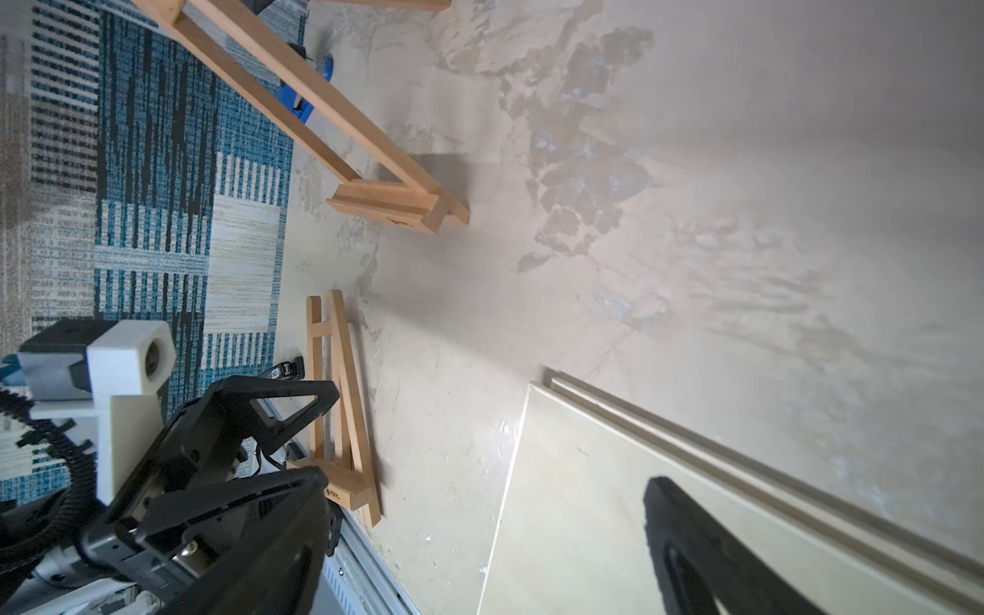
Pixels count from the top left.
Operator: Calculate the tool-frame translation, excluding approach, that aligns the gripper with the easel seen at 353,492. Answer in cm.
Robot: 15.3 cm to the left, then 26.5 cm down.
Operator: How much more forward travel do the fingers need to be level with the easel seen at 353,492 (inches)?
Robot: 7.8 in.
